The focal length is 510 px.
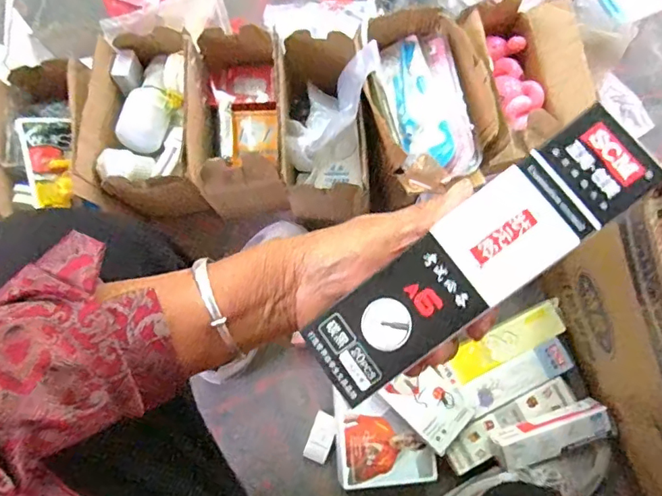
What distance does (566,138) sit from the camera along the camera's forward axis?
0.764 ft

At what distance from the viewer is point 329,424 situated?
701 mm

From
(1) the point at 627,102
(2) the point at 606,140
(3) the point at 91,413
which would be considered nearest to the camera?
(2) the point at 606,140

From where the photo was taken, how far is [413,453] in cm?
65.0

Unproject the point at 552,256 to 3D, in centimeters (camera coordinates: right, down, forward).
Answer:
(10.0, 0.4, 23.0)

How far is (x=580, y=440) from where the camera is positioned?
0.632 metres

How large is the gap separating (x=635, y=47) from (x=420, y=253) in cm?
73.8

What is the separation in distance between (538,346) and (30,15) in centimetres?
97.6

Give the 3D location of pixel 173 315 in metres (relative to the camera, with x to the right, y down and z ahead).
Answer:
(-0.083, 0.036, 0.271)

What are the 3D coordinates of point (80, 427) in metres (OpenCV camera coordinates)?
(-0.132, 0.094, 0.270)

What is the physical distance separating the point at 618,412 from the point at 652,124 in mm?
446

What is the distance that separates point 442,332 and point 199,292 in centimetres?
13.3

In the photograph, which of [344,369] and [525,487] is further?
[525,487]

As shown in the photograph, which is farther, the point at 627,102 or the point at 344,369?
the point at 627,102

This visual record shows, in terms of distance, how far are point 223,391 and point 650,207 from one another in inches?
22.59

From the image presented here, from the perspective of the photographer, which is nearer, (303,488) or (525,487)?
(525,487)

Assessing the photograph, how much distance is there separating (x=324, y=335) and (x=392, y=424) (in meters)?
0.453

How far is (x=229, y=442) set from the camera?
0.709 meters

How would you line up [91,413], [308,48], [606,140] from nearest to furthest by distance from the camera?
[606,140], [91,413], [308,48]

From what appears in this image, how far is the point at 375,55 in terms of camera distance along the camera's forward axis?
1.943 feet

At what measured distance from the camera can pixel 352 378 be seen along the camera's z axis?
24.5cm

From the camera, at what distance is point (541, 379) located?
0.673 metres

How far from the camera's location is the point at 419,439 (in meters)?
0.656
